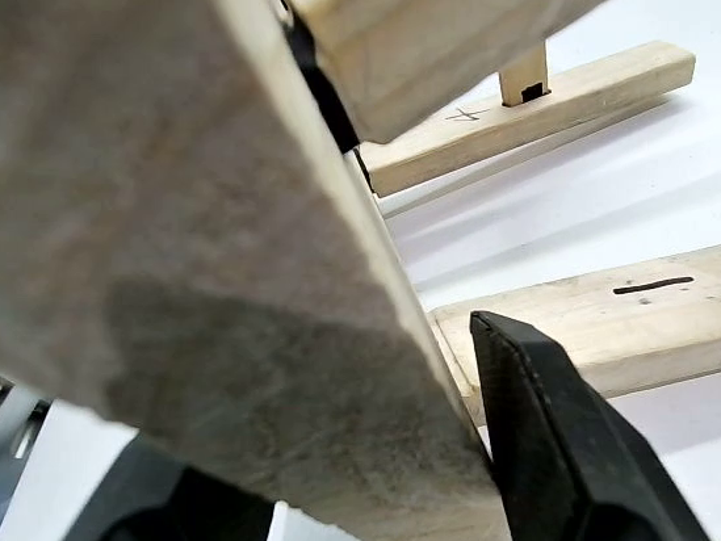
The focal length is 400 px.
Prompt: How far from the surface at (147, 361) is the seat board seen at (180, 230)?
Response: 0.6 inches

Prompt: What's the distance from my viewpoint to the seat board seen at (180, 230)?
Response: 1.4 inches

Prompt: Which of the two, the surface at (130, 114) or the surface at (552, 210), is further from the camera?
Response: the surface at (552, 210)

Prompt: Is the surface at (154, 339) farther from the camera than the surface at (600, 286)? Return a boolean.
Response: false

Prompt: Taking depth into account, what's the distance between the surface at (130, 114) and the surface at (532, 330)?
Response: 2.6 inches

Prompt: Which one is more distant from the lens: the surface at (0, 116) or the surface at (532, 330)?
Response: the surface at (532, 330)

Prompt: Could you tell me how far apart the surface at (600, 286) and the surface at (552, 210) really are?
Response: 2.6 inches

Prompt: What is the depth value of the surface at (147, 361)?
Response: 1.7 inches

